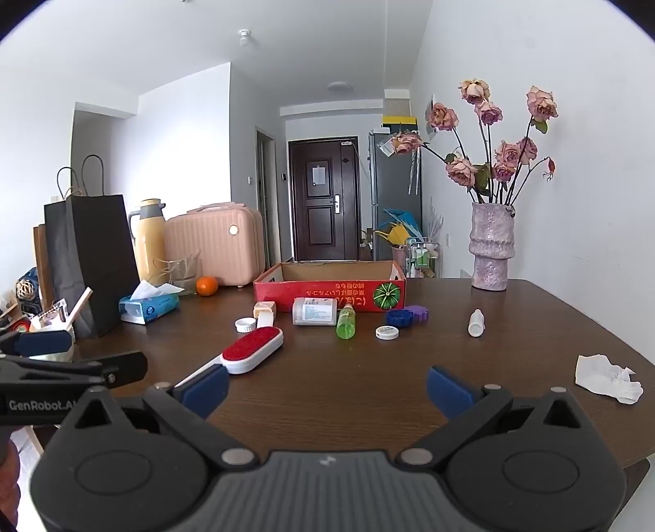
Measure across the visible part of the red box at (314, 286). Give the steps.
Real size ≈ 32.7 cm
Edges: (254, 287), (405, 285)
Apparent size = √((405 - 254)² + (287 - 285)²) = 151 px
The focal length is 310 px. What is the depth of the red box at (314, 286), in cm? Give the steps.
Distance from the camera = focal length × real size / apparent size = 310 × 32.7 / 151 = 67.1 cm
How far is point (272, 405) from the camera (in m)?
0.355
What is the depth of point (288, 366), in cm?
44.9
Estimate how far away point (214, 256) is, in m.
0.867
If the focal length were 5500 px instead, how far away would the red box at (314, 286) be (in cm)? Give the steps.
Distance from the camera = focal length × real size / apparent size = 5500 × 32.7 / 151 = 1191.1 cm
